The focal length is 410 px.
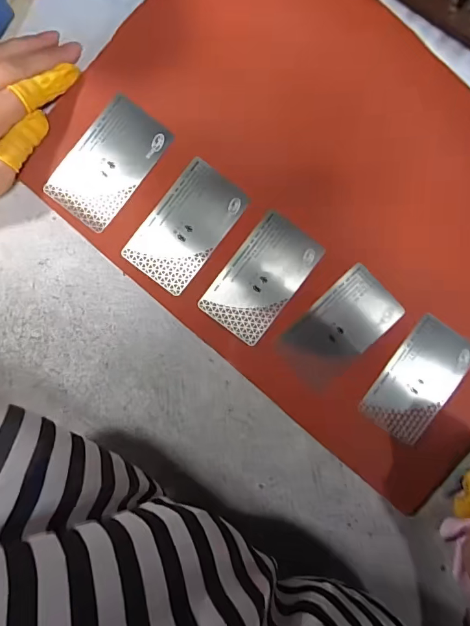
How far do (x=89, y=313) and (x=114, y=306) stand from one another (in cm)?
1.9

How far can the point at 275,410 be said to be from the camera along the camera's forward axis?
311mm

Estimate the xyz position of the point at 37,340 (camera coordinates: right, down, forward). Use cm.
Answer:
(-14.4, 1.9, 30.4)

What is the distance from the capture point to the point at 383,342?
300mm

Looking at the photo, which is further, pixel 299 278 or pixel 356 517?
pixel 356 517

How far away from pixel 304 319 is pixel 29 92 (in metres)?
0.237

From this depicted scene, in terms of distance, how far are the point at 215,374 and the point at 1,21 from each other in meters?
0.291

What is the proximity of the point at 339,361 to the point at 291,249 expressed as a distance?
8.8cm

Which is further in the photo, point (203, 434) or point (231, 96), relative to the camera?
point (203, 434)

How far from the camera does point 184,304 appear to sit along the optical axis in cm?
29.3

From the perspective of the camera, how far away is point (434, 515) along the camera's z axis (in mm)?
323

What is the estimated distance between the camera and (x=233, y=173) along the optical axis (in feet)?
0.925

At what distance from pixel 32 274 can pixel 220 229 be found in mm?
140

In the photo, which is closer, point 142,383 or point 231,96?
point 231,96

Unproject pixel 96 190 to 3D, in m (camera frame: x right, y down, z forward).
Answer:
(-0.097, -0.086, 0.280)

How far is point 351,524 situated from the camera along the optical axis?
328 mm

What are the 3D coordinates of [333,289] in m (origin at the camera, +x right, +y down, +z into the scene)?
(0.071, -0.017, 0.294)

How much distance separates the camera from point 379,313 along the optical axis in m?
0.296

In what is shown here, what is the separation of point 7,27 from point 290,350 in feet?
0.999

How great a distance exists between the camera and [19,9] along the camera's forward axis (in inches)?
10.65

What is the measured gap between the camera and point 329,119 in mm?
262
